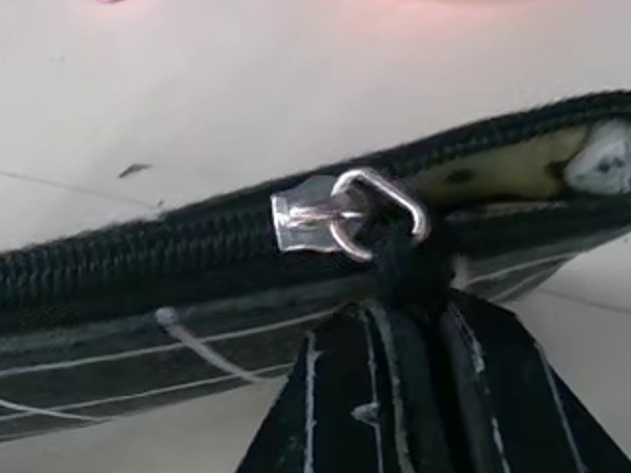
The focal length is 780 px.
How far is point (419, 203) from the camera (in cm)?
8.3
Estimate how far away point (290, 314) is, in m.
0.09
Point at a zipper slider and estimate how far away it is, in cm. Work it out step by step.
Location: (322, 213)
Opposite edges: (274, 232), (421, 203)
Size in pixels = √((421 - 274)² + (232 - 203)²) = 150 px
Physical size ≈ 1.6 cm
Depth = focal length · physical size / size in pixels = 780 · 1.6 / 150 = 8.3 cm
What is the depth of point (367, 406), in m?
0.07
